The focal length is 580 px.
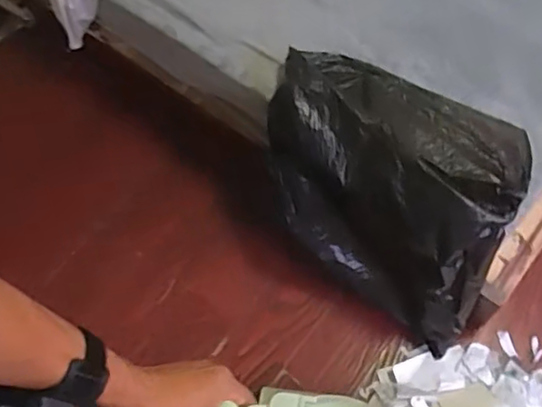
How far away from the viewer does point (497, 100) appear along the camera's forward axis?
1.098 metres

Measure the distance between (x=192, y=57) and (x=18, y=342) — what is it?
91.6cm

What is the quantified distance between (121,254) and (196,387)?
1.031 metres

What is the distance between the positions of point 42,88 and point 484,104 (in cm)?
135.2

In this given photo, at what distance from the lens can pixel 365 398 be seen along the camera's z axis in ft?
4.198

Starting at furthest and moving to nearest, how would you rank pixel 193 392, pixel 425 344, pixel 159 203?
1. pixel 159 203
2. pixel 425 344
3. pixel 193 392

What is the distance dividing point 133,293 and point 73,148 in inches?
22.69

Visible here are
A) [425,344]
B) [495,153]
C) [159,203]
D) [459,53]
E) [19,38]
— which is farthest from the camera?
[19,38]

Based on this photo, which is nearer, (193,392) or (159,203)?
(193,392)

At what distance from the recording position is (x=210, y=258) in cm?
145.7

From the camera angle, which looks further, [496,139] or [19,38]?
[19,38]

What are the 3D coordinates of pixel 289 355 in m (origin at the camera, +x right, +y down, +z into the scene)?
(0.043, 0.356, 1.370)

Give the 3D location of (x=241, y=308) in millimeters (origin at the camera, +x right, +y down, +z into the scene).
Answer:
(-72, 254, 1415)

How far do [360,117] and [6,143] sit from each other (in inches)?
48.10

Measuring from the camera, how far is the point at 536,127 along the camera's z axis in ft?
3.460

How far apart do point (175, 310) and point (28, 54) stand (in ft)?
3.220

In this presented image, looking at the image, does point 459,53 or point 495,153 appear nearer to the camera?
point 495,153

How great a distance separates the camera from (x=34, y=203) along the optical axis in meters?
1.692

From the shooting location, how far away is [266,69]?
3.796 feet

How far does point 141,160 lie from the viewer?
5.518ft

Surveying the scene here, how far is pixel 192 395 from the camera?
1.699 ft

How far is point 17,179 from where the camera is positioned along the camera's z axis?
1.749m

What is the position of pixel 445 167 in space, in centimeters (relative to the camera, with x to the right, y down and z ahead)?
(30.9, -6.3, 103.4)
